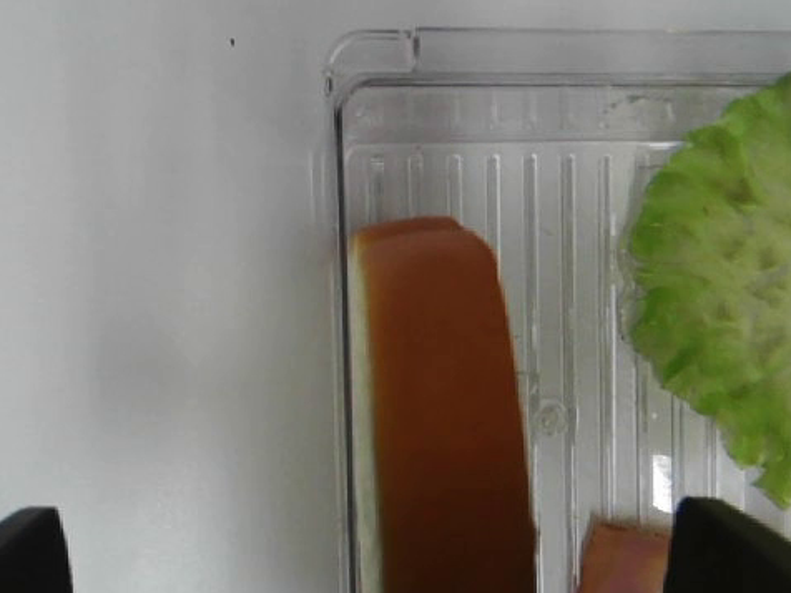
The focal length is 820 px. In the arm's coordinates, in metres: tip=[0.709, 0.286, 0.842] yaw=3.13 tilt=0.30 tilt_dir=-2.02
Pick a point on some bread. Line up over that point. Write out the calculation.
Bread: at (439, 447)
Where the gripper would land: (367, 560)
Error right in the image ~ 0.008 m
Error up in the image ~ 0.020 m
Image right, in the arm's axes = (cos(yaw), sin(yaw)) = (cos(3.13), sin(3.13)) = (-1.000, 0.012)
Image up, in the arm's axes = (-sin(yaw), cos(yaw)) = (-0.012, -1.000)
Move = error right * image right + error up * image up = 0.008 * (-1.000, 0.012) + 0.020 * (-0.012, -1.000) = (-0.008, -0.020) m
New position = tip + move = (0.709, 0.286) + (-0.008, -0.020) = (0.701, 0.266) m
Length of the move = sqrt((-0.008)**2 + (-0.020)**2) = 0.022 m
Already lined up (within 0.02 m)? 0.022 >= 0.02, so no
